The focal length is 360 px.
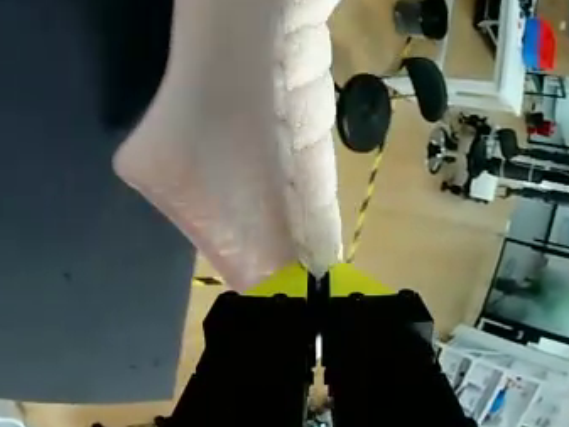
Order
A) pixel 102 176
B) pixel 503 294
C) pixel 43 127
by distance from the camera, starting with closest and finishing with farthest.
pixel 43 127, pixel 102 176, pixel 503 294

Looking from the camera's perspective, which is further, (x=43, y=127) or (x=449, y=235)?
(x=449, y=235)

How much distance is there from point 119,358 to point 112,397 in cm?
9.4

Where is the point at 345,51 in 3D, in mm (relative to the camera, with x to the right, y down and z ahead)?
(284, -767, 1549)

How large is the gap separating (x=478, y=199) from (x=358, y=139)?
1.800 metres

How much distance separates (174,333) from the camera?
21.85 inches

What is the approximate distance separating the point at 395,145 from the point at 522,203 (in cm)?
321.8

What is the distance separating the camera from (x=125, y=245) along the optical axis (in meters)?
0.464

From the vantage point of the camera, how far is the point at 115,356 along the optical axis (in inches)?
19.54

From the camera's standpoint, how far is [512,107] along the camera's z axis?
1379 mm

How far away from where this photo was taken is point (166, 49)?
0.410 metres

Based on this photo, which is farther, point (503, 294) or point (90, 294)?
point (503, 294)

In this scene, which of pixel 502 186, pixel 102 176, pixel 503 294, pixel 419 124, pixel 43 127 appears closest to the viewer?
pixel 43 127

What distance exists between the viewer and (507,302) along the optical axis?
400.6cm

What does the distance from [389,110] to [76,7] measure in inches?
47.85

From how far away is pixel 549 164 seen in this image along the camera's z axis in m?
2.096

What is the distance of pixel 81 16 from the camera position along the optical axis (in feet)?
1.081

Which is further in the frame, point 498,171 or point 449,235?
point 449,235

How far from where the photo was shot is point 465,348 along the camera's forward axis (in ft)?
11.002

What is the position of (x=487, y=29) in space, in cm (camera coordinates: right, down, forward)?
(162.3, -141.4, 222.4)

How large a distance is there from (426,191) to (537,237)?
2.726 meters

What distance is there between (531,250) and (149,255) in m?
4.808

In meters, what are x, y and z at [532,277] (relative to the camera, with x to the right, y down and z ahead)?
(3.165, 1.023, 3.807)
